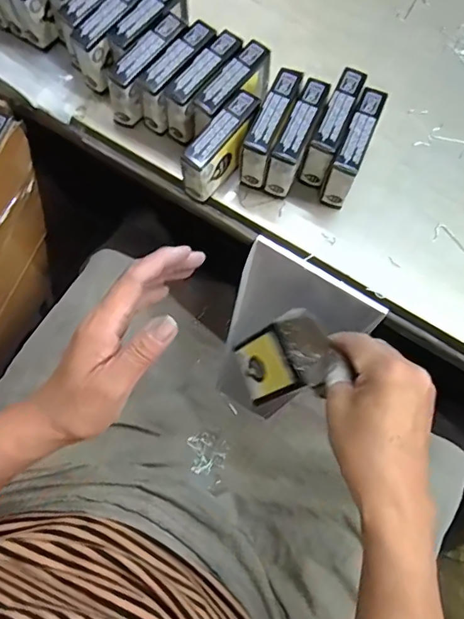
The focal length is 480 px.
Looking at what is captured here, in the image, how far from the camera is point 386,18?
43.8cm

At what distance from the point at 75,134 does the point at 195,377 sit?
27.2 centimetres

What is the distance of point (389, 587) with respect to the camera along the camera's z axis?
0.914 feet

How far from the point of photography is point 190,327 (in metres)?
0.524

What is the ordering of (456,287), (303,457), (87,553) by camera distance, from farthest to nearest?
(303,457)
(456,287)
(87,553)

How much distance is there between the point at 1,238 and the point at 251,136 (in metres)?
0.271

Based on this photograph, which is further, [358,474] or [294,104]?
[294,104]

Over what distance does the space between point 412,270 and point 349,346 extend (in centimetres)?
9.8

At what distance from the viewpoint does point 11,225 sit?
47.5 cm

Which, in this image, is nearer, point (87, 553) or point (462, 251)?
point (87, 553)

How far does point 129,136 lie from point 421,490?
348mm

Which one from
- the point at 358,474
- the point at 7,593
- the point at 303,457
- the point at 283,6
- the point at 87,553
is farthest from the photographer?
the point at 303,457

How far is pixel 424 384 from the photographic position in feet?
0.977

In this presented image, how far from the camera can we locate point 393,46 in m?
0.429

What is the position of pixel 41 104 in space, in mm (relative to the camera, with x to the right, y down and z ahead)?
(-161, -174, 410)

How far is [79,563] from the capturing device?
1.074 feet

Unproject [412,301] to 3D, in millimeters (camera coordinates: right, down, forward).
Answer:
(140, -7, 377)

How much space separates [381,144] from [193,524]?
37.0 cm

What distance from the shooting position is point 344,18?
0.432 metres

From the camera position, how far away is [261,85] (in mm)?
375

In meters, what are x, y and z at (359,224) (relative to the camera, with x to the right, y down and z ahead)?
(0.103, -0.069, 0.389)

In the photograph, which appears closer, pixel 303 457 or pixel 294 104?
pixel 294 104

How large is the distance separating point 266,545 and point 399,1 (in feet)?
1.719
